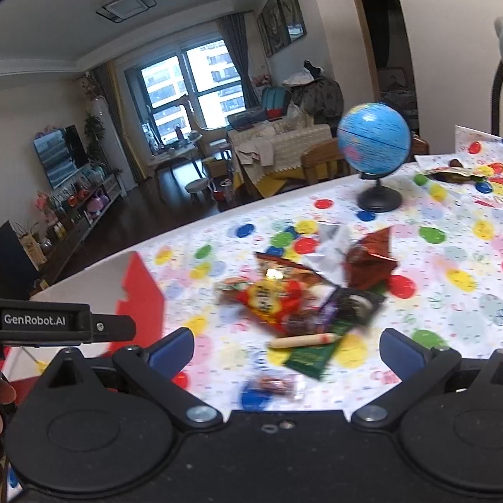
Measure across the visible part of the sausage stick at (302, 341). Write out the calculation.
Physical size ≈ 8.6 cm
Edge pixels: (267, 345), (339, 337)
Apparent size = √((339 - 267)² + (345 - 337)²) = 72 px
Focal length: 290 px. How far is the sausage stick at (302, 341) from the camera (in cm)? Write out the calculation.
Depth = focal length · physical size / apparent size = 290 · 8.6 / 72 = 34.6 cm
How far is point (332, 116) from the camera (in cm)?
192.9
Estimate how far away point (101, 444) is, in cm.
3.9
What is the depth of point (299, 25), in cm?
189.7
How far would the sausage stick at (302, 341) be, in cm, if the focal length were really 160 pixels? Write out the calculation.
Depth = focal length · physical size / apparent size = 160 · 8.6 / 72 = 19.1 cm
